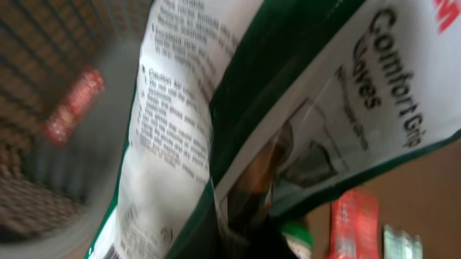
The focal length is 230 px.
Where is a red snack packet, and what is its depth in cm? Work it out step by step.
Pixel: (70, 110)
Edges: (49, 140), (99, 72)
Apparent size = √((99 − 49)² + (140 − 72)²) = 84 px
Real size ≈ 16.9 cm
Distance from the camera = focal length × real size / apparent size = 230 × 16.9 / 84 = 46.3 cm
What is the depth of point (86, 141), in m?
0.449
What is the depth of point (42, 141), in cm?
43.6
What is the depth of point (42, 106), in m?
0.420
